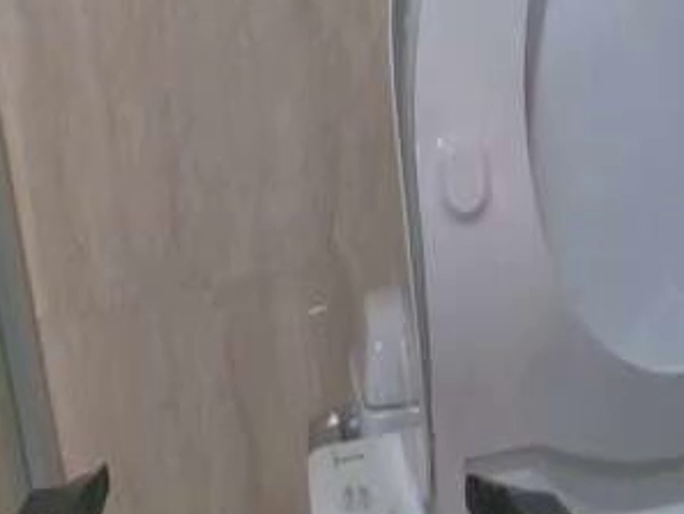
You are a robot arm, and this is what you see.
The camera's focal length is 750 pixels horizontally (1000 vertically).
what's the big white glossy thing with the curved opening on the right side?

It looks like a toilet seat, seen close up from above.

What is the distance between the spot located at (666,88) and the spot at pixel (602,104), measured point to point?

50 millimetres

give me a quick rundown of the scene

Looks like a bathroom seen from a gripper camera, with a white toilet seat filling the right side. A tan wood-look surface takes up most of the left, with a white fixture near the bottom middle. Dark gripper tips poke in at the bottom edge.

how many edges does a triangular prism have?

9 edges

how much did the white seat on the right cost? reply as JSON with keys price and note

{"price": null, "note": "can't tell the price from a photo"}

